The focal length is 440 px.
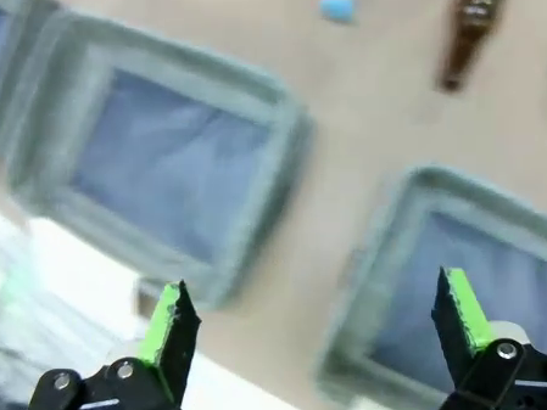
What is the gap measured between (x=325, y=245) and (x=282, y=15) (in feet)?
0.88

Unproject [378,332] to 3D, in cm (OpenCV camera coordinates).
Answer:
(10.2, 12.7, 41.7)

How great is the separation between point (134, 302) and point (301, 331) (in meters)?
0.17

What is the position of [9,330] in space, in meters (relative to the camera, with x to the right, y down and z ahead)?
(-0.468, 0.225, 0.666)

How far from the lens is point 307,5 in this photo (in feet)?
1.57

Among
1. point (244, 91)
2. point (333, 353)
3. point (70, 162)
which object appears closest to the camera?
point (333, 353)

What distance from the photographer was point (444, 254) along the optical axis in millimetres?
413

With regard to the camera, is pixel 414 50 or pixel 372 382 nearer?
pixel 372 382

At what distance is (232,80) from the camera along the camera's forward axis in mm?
425

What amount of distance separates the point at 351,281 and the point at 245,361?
0.459 ft

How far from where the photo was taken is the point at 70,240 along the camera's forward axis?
1.322 ft

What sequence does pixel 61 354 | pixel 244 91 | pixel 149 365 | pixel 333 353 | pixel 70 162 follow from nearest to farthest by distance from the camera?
1. pixel 149 365
2. pixel 333 353
3. pixel 244 91
4. pixel 70 162
5. pixel 61 354

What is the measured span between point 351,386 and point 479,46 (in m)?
0.38

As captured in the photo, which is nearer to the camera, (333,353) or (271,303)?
(333,353)

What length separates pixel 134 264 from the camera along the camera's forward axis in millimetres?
454

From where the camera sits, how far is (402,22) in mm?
456

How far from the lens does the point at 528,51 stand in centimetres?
42.6

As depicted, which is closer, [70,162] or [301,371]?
[301,371]

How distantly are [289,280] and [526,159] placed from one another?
28.2 centimetres

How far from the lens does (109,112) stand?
50.0 centimetres

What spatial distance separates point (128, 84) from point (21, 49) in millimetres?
144

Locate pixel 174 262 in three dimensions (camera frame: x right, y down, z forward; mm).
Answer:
(-106, 62, 466)

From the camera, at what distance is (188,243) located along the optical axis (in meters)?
0.47
